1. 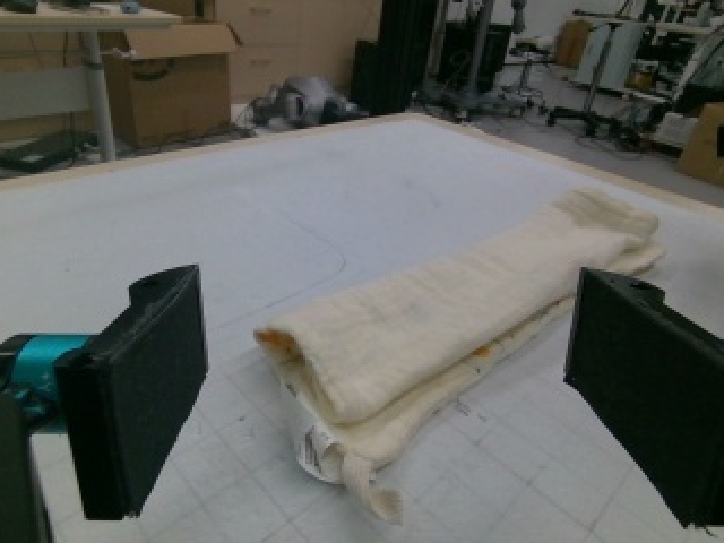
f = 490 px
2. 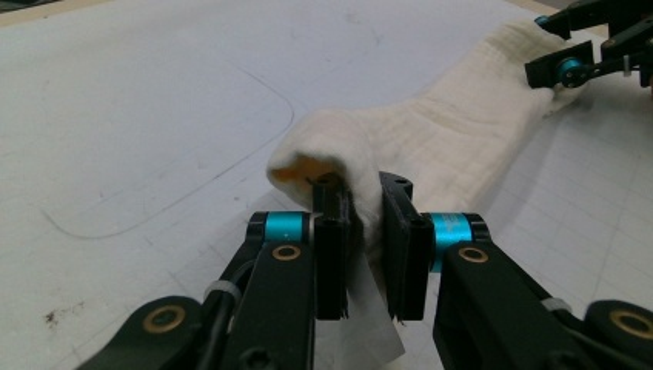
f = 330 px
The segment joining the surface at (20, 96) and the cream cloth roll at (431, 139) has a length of 0.25 m.
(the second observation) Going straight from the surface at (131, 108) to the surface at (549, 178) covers 0.26 m.
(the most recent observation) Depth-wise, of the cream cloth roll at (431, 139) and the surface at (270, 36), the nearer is the cream cloth roll at (431, 139).
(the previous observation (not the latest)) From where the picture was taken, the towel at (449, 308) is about 0.25 m away.
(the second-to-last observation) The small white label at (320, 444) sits 0.18 m from the camera.
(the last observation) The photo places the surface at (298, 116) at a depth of 0.22 m.
